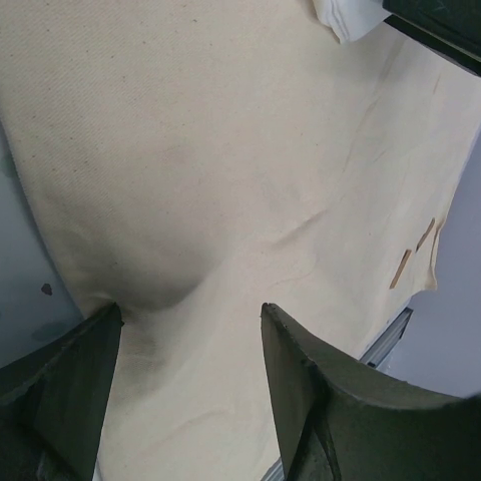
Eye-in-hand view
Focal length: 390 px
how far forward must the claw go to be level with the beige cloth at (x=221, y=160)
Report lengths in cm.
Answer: About 5.1 cm.
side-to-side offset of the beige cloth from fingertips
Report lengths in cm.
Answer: Right: 1.3 cm.
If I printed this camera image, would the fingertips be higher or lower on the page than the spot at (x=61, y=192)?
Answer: Lower.
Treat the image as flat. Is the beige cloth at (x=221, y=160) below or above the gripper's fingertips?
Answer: Above.
